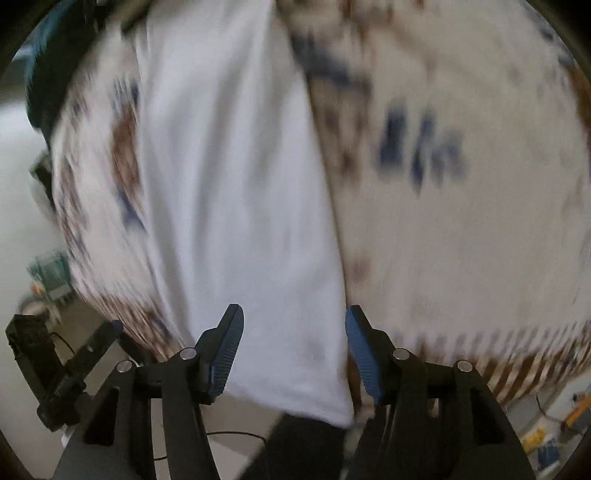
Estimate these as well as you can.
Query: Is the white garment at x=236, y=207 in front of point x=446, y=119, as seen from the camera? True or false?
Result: false
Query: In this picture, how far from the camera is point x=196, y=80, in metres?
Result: Around 0.173 metres.
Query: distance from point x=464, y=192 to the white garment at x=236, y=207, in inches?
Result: ~7.6 inches
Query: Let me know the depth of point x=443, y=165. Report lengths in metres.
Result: Estimated at 0.133 metres.
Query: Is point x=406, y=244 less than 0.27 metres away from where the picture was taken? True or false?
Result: true
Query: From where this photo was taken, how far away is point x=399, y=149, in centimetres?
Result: Estimated at 14.3 centimetres.
